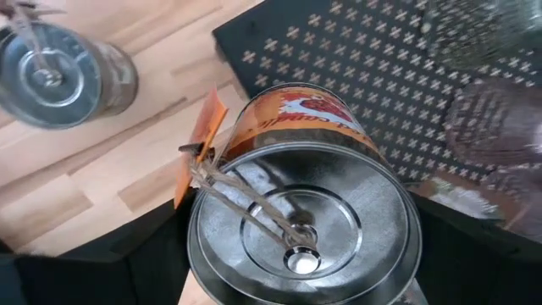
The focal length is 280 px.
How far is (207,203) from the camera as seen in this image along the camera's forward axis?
8.7cm

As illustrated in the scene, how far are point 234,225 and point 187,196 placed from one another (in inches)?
0.73

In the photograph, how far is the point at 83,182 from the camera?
0.304 m

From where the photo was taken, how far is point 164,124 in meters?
0.303

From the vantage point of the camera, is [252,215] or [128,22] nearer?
[252,215]

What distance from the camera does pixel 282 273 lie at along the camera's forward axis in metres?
0.096

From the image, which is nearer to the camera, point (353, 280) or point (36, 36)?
point (353, 280)

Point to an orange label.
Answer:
(210, 123)

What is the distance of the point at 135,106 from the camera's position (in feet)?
0.961

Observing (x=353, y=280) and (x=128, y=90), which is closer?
(x=353, y=280)

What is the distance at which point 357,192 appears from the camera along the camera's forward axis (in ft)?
0.279

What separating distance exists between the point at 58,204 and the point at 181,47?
223mm

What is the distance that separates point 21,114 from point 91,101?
0.049m

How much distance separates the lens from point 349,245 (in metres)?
0.092

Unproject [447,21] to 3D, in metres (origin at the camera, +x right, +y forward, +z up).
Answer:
(0.115, 0.179, 0.088)

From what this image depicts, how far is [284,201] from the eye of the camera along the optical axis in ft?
0.278

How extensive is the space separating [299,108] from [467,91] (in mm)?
166

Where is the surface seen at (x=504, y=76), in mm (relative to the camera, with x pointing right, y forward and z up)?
(176, 206, 60)
